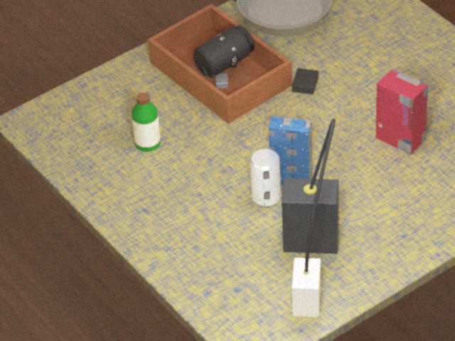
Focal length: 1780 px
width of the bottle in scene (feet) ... 0.2
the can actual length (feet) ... 0.4
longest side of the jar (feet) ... 0.5
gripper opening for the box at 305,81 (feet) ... 0.2
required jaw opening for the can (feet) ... 0.2
